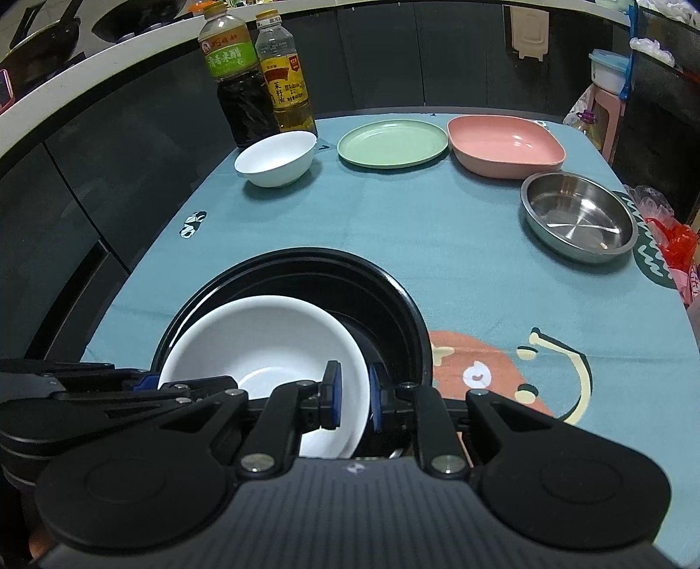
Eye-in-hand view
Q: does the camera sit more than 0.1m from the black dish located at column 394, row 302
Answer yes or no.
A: yes
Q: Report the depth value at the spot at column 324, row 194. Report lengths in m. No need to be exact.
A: Measured from the camera, the spot at column 324, row 194 is 0.36m away.
